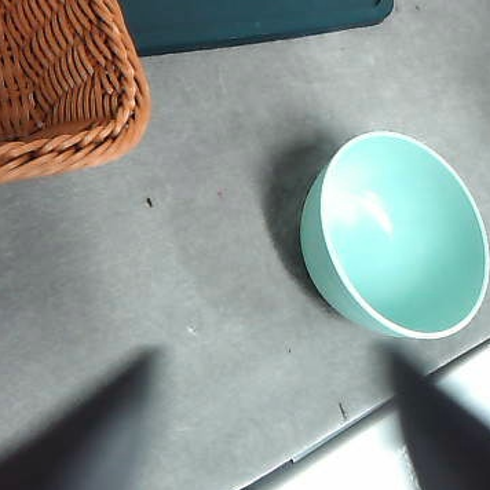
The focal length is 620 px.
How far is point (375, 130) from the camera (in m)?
0.442
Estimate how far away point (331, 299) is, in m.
0.340
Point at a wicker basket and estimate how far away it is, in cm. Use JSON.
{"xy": [83, 44], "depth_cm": 29.7}
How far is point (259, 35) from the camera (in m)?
0.408
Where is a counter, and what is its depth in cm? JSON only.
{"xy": [165, 292], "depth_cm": 32.3}
